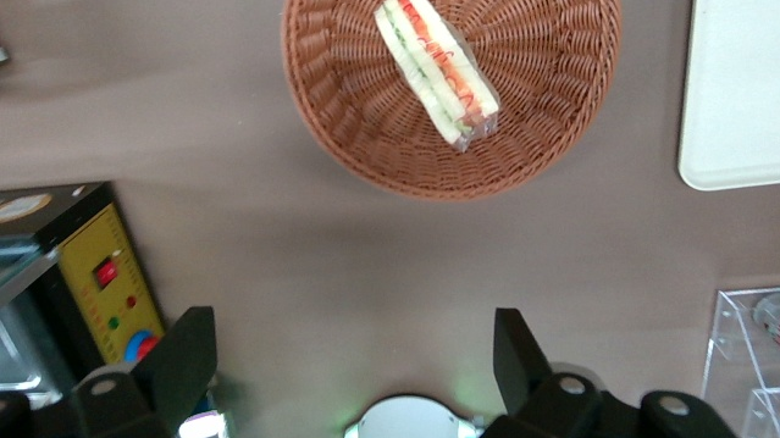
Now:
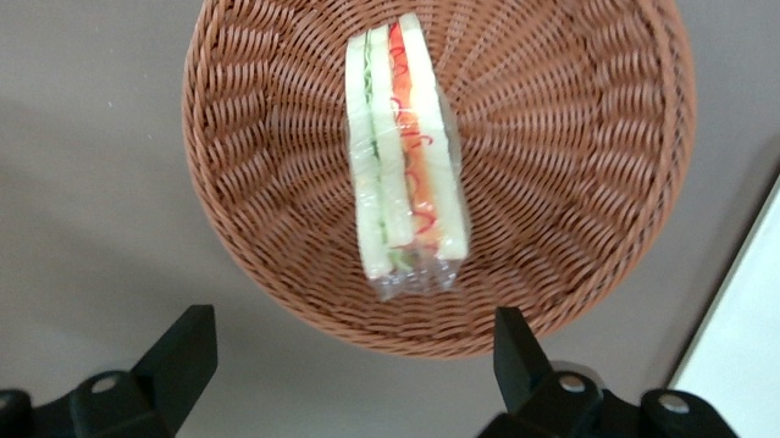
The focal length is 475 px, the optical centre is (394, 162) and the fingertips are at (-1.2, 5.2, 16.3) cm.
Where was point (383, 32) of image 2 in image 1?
out of view
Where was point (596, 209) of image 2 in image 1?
[576, 49]
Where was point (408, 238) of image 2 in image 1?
[462, 112]
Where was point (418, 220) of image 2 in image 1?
[464, 100]
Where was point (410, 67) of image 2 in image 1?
[420, 14]
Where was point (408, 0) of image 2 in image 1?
out of view
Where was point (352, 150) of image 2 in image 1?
[409, 79]
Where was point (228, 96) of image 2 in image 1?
[316, 82]
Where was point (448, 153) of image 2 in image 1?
[465, 56]
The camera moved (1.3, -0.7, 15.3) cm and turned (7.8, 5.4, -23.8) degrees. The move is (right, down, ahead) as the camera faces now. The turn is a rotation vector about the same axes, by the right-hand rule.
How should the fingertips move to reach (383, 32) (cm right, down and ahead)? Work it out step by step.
In image 1: out of view, so can't triangulate
Depth by eye ~ 26.3 cm
Right of the camera = (x - centre x) * depth / focal length = (383 - 394) * 26.3 / 475 = -0.6 cm
Down from the camera = (y - centre y) * depth / focal length = (32 - 162) * 26.3 / 475 = -7.2 cm
Offset = (right, down, depth) - fingertips = (-0.6, -7.2, 26.3) - (-1.2, 5.2, 16.3) = (0.6, -12.4, 10.0) cm
If I closed now, would that point be between the fingertips? no
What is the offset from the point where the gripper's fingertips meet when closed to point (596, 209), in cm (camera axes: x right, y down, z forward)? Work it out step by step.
In image 1: (576, 49)
Lens distortion: small
Without the rotation = (576, 49) rotated by (-7.8, -5.4, 23.8) degrees = (541, 186)
Disparity in x = 541 - 596 = -55 px
Pixels from centre = 541 - 394 = 147 px
Depth = (focal length * move right - pixels from centre * move ahead) / disparity = (475 * 1.3 - 147 * 15.3) / (-55) = (617.5 - 2249.1) / (-55) = -1631.6 / (-55) = 29.7 cm
Right of the camera = (x - centre x) * depth / focal length = (596 - 394) * 29.7 / 475 = 12.6 cm
Down from the camera = (y - centre y) * depth / focal length = (209 - 162) * 29.7 / 475 = 2.9 cm
Offset = (right, down, depth) - fingertips = (12.6, 2.9, 29.7) - (-1.2, 5.2, 16.3) = (13.8, -2.3, 13.4) cm
If I closed now, would that point be between the fingertips? no
